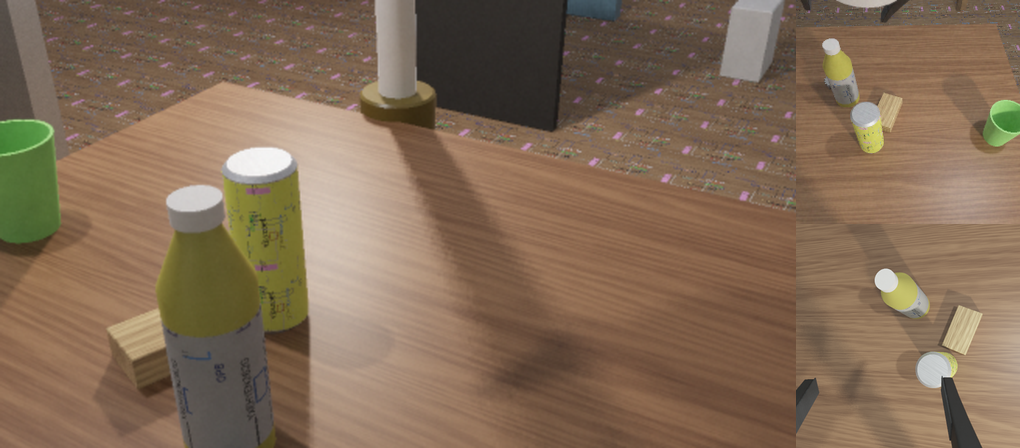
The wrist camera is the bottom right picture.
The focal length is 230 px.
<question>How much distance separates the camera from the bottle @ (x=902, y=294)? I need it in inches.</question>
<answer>Somewhere near 13.6 inches.</answer>
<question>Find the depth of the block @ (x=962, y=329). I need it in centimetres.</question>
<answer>43.3 centimetres, roughly.</answer>
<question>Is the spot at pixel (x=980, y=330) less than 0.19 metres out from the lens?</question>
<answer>no</answer>
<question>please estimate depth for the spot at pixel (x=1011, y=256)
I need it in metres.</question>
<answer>About 0.443 metres.</answer>
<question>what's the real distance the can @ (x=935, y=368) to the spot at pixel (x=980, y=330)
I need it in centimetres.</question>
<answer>approx 16.4 centimetres</answer>
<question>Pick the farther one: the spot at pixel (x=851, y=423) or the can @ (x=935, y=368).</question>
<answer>My answer is the spot at pixel (x=851, y=423).</answer>
